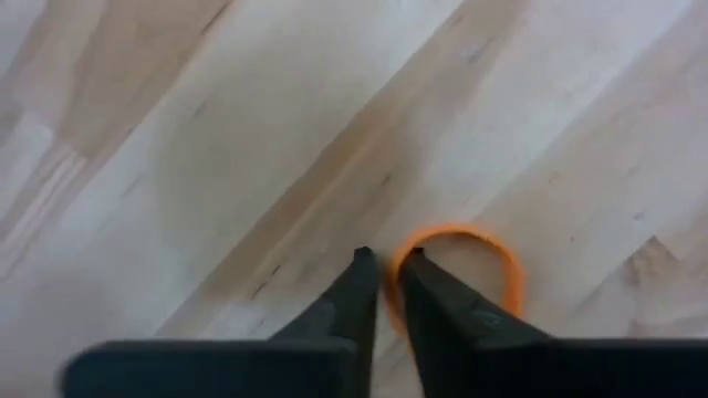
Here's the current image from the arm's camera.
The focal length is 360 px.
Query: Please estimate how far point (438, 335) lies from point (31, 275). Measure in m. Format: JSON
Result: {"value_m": 0.118}
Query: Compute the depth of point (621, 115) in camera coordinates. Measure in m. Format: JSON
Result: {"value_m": 0.096}
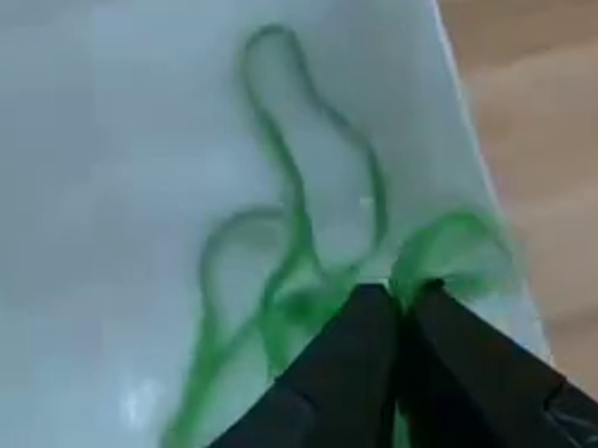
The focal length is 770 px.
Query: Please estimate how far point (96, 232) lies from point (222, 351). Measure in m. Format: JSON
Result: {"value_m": 0.050}
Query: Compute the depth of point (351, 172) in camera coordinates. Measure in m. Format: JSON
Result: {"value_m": 0.229}
